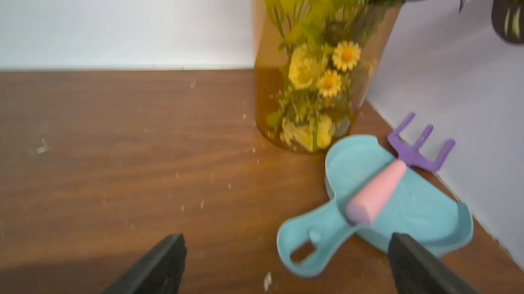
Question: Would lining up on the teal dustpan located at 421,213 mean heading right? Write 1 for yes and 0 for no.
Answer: 1

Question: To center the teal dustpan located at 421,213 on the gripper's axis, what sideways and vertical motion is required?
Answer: Right by 145 mm; down by 94 mm

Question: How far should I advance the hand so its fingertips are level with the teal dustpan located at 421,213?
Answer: Around 105 mm

